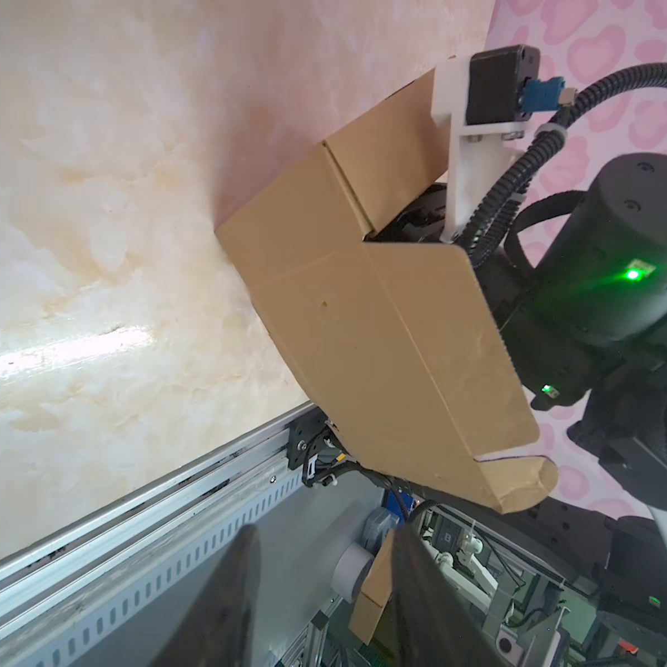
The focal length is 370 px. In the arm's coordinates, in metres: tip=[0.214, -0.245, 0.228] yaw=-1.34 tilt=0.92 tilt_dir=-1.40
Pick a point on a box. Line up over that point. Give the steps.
Box: at (378, 320)
Going straight down, the gripper lands at: (5, 303)
Gap right in the image ~ 0.141 m
Gap up in the image ~ -0.019 m
Image right, in the arm's axes = (cos(yaw), sin(yaw)) = (cos(-1.34), sin(-1.34)) = (0.229, -0.973)
Image up, in the arm's axes = (-sin(yaw), cos(yaw)) = (0.973, 0.229)
Move = gap right * image right + gap up * image up = 0.141 * (0.229, -0.973) + (-0.019) * (0.973, 0.229) = (0.014, -0.142) m
New position = tip + move = (0.214, -0.245) + (0.014, -0.142) = (0.228, -0.387) m
Length of the move = sqrt(0.014**2 + (-0.142)**2) = 0.143 m
Lined up already (within 0.02 m)? 0.143 >= 0.02, so no
